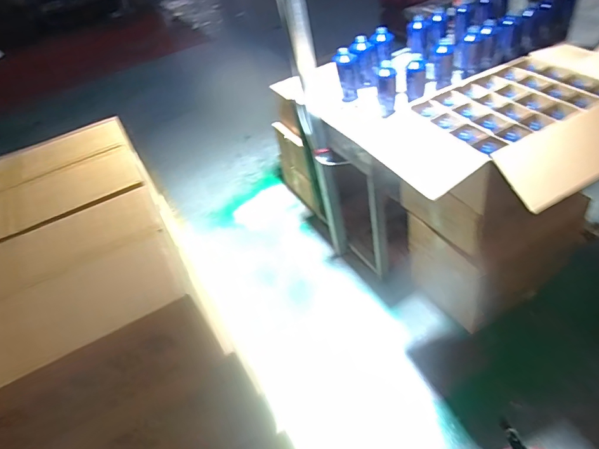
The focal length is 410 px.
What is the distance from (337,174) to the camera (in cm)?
169.3

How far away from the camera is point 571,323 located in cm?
143.9

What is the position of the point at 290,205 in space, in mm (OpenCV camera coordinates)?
(-44, -102, 2147)

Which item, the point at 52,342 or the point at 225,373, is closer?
the point at 52,342

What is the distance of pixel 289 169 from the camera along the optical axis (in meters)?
2.151

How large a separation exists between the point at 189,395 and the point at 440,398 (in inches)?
38.17

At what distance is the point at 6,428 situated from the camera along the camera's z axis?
65.3cm

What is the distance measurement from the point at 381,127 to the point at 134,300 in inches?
37.54

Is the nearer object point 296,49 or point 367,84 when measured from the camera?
point 296,49

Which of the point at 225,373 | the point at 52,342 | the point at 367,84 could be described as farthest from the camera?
the point at 367,84

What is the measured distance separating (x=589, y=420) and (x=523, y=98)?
3.479 ft

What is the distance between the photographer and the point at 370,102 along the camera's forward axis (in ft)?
4.900

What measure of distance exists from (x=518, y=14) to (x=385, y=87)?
671mm

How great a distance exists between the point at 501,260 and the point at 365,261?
550 mm

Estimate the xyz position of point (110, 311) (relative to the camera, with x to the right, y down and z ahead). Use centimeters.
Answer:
(-30.2, 14.0, 68.0)

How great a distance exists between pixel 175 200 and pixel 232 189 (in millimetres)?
395

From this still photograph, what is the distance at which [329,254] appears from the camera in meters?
1.915

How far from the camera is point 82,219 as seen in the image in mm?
869

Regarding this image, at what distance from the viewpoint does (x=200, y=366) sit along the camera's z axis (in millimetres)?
781

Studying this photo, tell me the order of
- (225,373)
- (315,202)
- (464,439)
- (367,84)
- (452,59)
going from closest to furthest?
(225,373) → (464,439) → (452,59) → (367,84) → (315,202)

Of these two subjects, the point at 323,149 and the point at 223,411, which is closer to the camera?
the point at 223,411

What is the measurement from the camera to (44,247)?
0.824 meters

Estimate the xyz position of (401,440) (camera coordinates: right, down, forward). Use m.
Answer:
(0.330, 0.697, 1.293)
